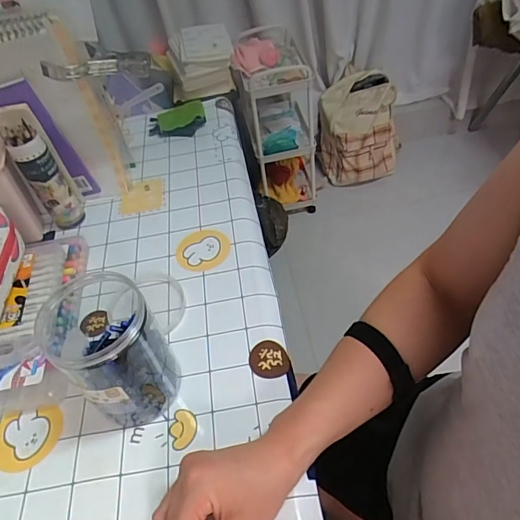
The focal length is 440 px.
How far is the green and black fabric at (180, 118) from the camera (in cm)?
84.9
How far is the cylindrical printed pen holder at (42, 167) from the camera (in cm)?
65.3
